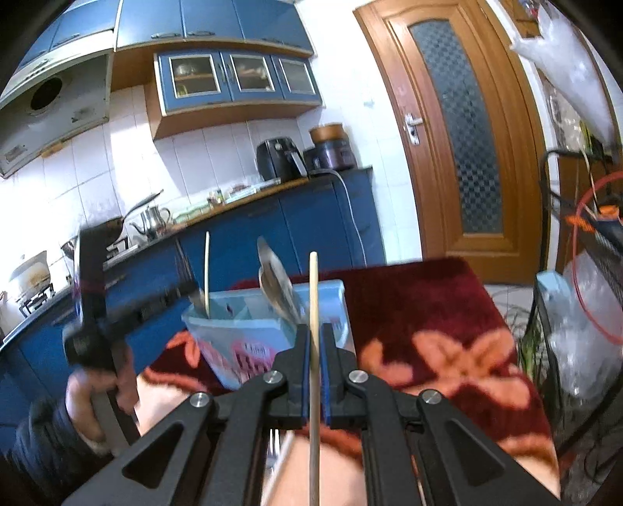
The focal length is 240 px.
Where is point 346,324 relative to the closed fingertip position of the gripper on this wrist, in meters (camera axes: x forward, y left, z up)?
(0.098, -0.033, -0.016)

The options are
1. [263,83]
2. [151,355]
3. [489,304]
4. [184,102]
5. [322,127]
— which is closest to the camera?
[489,304]

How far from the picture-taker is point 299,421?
2.61 inches

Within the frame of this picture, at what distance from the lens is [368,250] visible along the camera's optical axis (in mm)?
1513

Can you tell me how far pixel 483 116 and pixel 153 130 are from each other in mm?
1698

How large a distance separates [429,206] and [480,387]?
1.254m

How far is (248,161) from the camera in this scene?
1.386m

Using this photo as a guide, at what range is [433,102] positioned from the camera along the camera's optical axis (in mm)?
905

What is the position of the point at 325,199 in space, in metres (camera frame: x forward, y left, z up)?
(1.193, -0.070, 0.365)

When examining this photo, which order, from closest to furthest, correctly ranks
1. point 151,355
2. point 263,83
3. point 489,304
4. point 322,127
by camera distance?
point 489,304, point 151,355, point 263,83, point 322,127

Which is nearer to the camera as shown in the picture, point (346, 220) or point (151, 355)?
point (151, 355)

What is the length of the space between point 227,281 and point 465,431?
34.96 inches

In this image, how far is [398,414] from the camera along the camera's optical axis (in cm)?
6.0

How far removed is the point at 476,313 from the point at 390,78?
133.3cm

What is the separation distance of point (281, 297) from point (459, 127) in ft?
4.237

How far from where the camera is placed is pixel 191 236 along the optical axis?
74.3 centimetres

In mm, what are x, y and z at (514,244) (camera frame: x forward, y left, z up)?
(974, -1129, 146)

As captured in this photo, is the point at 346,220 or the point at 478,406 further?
the point at 346,220

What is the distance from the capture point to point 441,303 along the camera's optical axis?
321 millimetres

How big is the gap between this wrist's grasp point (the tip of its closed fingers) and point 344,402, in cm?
5.8

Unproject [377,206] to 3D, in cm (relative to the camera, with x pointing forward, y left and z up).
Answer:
(155.0, -44.9, 43.4)

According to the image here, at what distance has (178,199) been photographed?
111.7 cm

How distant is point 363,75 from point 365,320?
1.527m

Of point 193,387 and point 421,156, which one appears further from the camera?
point 421,156

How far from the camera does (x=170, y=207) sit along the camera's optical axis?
3.575 feet

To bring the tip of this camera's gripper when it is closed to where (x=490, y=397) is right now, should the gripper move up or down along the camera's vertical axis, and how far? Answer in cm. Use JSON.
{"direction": "down", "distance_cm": 8.7}

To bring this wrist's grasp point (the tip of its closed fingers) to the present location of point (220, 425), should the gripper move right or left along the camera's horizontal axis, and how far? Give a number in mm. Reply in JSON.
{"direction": "left", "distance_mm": 31}
